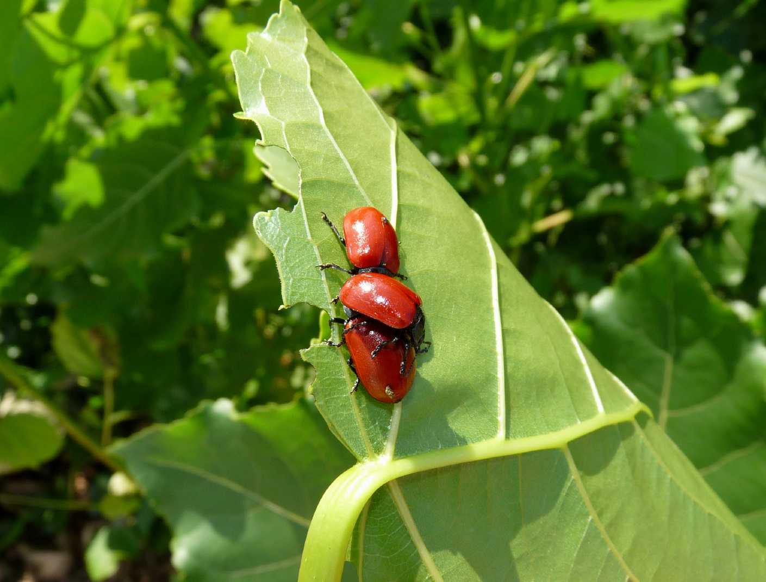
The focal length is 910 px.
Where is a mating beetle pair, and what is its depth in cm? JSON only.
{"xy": [377, 308], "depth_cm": 9.0}
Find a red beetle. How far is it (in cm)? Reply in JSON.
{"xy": [379, 359], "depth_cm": 8.4}
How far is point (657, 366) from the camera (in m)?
0.12
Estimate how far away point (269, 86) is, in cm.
8.7
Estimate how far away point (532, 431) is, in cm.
8.8
